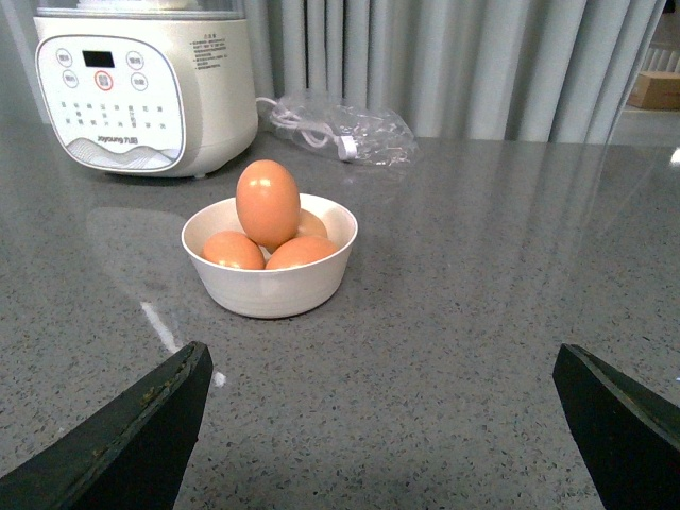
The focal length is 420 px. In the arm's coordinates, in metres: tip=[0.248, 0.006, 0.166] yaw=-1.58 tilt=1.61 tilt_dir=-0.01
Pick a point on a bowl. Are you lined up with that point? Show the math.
Bowl: pixel (268, 292)
Spot straight below the gripper: below the picture
Error right in the picture: about -0.053 m
Error up in the picture: about 0.139 m
Picture right, in the arm's axes = (cos(yaw), sin(yaw)) = (cos(-1.58), sin(-1.58)) = (-0.009, -1.000)
Picture up, in the arm's axes = (-sin(yaw), cos(yaw)) = (1.000, -0.009)
Move = error right * picture right + error up * picture up = -0.053 * (-0.009, -1.000) + 0.139 * (1.000, -0.009) = (0.139, 0.052) m
Goal = tip + move = (0.248, 0.006) + (0.139, 0.052) = (0.387, 0.058) m
Distance to move = sqrt(0.139^2 + 0.052^2) = 0.148 m
Lined up (within 0.02 m)? 0.148 >= 0.02, so no
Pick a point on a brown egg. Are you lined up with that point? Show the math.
Brown egg: pixel (230, 249)
Spot straight below the gripper: below the picture
Error right in the picture: about -0.082 m
Error up in the picture: about 0.166 m
Picture right, in the arm's axes = (cos(yaw), sin(yaw)) = (cos(-1.58), sin(-1.58)) = (-0.009, -1.000)
Picture up, in the arm's axes = (-sin(yaw), cos(yaw)) = (1.000, -0.009)
Move = error right * picture right + error up * picture up = -0.082 * (-0.009, -1.000) + 0.166 * (1.000, -0.009) = (0.167, 0.081) m
Goal = tip + move = (0.248, 0.006) + (0.167, 0.081) = (0.415, 0.087) m
Distance to move = sqrt(0.167^2 + 0.081^2) = 0.186 m
Lined up (within 0.02 m)? 0.186 >= 0.02, so no
